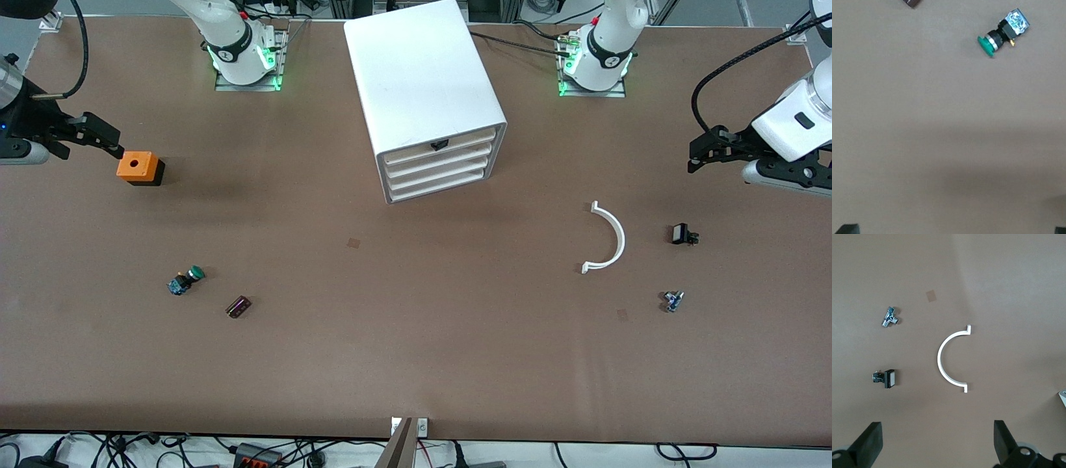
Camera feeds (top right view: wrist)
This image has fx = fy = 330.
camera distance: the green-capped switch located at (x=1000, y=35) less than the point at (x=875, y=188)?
Yep.
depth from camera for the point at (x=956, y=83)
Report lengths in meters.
0.546 m.
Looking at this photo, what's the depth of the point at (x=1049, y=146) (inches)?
21.5 in.
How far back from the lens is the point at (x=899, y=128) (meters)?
0.569 m.
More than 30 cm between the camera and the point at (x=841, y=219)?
Yep.
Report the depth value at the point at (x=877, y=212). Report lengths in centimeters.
59.9 cm.
